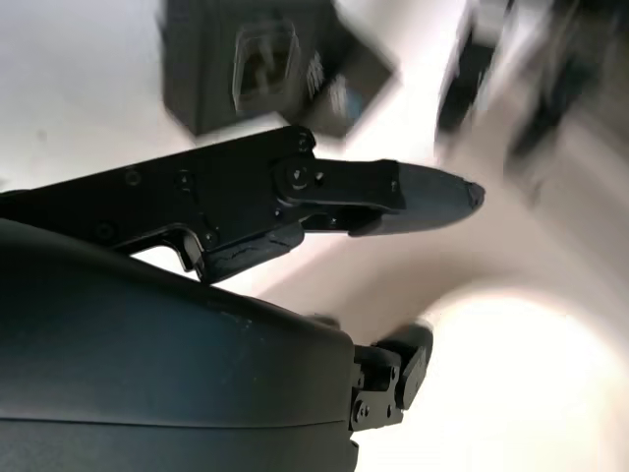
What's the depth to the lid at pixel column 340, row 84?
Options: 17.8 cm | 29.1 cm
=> 29.1 cm
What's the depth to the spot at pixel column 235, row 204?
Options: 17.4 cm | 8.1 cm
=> 8.1 cm
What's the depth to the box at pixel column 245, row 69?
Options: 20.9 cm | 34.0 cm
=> 20.9 cm
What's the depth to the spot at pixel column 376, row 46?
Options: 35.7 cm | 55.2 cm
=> 35.7 cm
